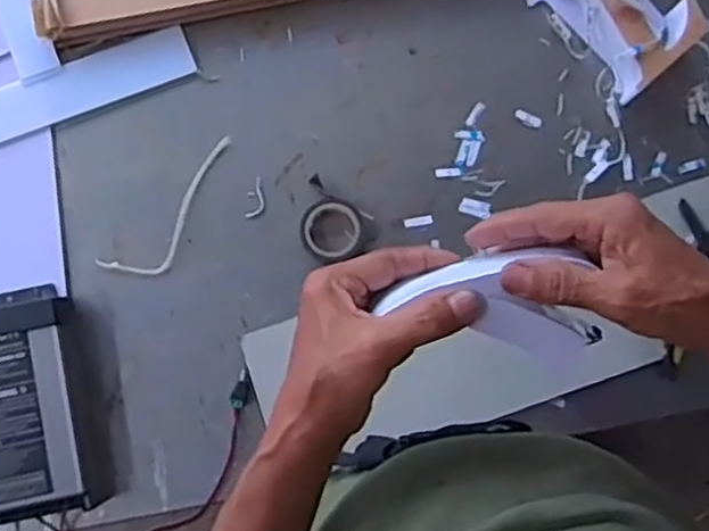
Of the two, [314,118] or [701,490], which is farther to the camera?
[701,490]

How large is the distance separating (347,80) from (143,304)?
0.28 meters

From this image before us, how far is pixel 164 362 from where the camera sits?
680 mm

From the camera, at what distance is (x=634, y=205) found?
427mm

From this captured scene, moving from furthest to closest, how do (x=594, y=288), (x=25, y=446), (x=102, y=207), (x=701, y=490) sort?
(x=701, y=490), (x=102, y=207), (x=25, y=446), (x=594, y=288)

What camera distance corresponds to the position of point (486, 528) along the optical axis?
16.22 inches

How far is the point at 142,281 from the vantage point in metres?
0.69

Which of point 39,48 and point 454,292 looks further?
point 39,48

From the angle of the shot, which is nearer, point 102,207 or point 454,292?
point 454,292

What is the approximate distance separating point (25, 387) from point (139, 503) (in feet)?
0.46

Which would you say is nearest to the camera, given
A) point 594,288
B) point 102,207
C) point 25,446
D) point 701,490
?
point 594,288

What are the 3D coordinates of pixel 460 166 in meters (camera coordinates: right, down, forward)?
(0.097, -0.092, 0.712)

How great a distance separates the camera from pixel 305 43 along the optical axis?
2.359 feet

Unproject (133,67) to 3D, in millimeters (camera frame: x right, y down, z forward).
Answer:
(-206, -185, 709)

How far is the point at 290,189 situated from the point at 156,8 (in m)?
0.21

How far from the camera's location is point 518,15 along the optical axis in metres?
0.73

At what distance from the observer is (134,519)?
0.67 m

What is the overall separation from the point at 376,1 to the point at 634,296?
1.402 feet

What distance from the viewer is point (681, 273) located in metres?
0.42

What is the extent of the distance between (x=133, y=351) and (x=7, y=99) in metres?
0.26

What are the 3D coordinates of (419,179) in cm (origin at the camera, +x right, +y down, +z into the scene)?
(5.9, -8.1, 71.2)

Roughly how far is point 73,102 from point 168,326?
8.95 inches

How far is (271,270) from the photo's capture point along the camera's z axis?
0.70 meters
